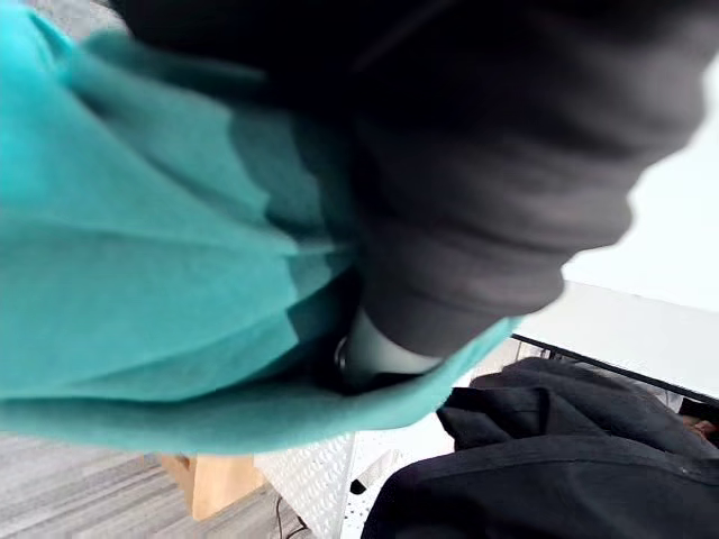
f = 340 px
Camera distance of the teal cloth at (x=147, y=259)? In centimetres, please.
8.0
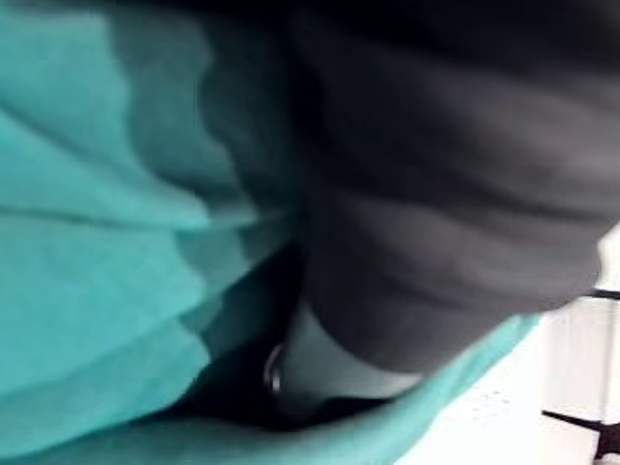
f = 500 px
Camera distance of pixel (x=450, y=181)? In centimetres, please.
6.0
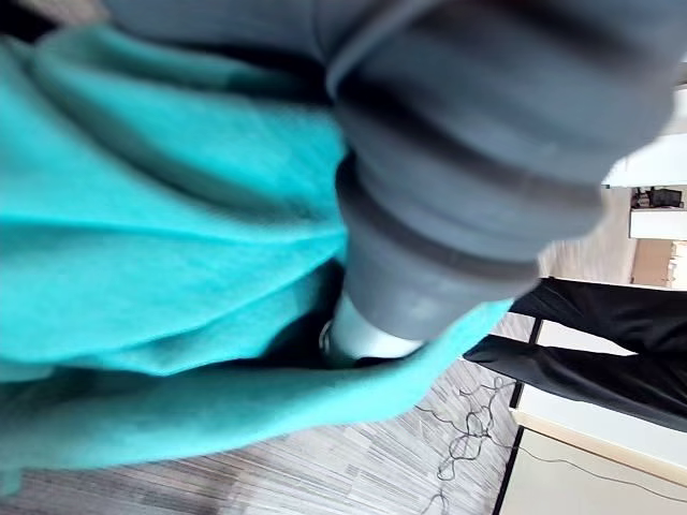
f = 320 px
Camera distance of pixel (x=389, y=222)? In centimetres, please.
6.1
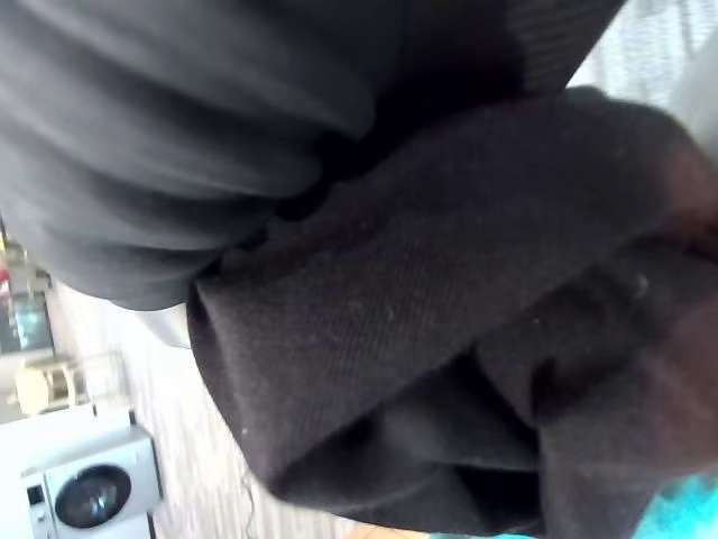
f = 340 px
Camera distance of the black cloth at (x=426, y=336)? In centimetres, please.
5.6
